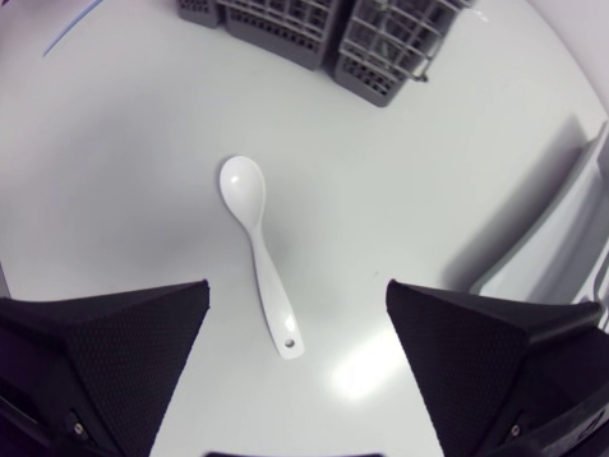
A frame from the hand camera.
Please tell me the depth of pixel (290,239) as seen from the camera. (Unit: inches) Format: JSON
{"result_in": 7.3}
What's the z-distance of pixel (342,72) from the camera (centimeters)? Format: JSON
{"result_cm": 18.8}
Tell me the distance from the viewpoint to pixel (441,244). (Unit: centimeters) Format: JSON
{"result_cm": 19.8}
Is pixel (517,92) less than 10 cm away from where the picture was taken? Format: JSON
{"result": false}
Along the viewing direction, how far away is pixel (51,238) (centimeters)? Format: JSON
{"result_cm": 16.2}
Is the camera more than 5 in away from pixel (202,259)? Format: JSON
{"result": true}
